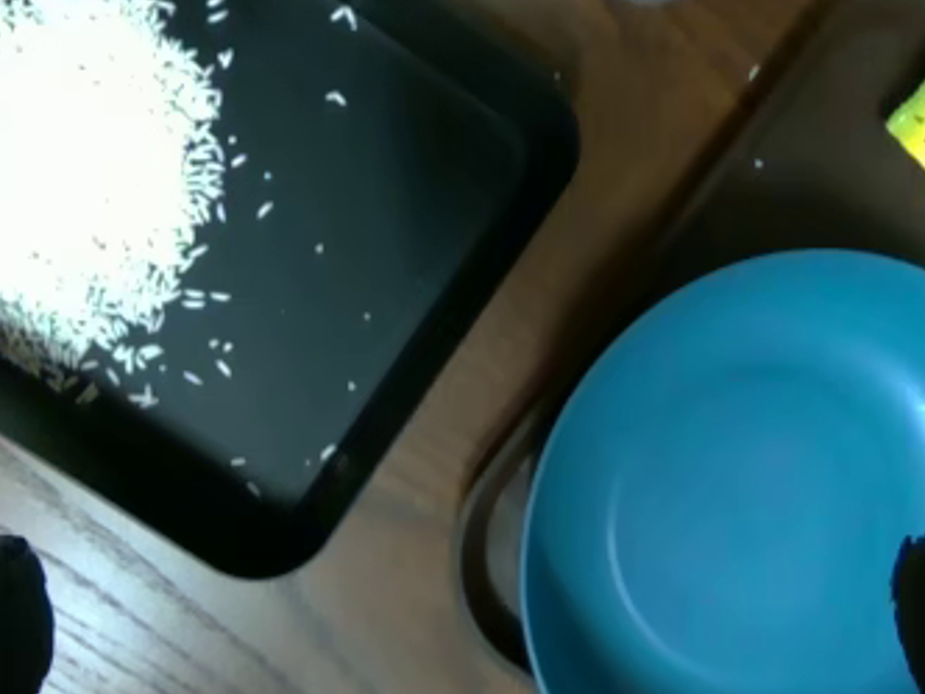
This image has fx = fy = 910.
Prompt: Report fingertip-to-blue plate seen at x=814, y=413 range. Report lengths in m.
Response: 0.280 m

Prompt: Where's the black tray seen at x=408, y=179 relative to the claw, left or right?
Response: left

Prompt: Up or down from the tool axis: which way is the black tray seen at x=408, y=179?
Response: down

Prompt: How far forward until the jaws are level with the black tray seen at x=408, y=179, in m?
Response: 0.234 m

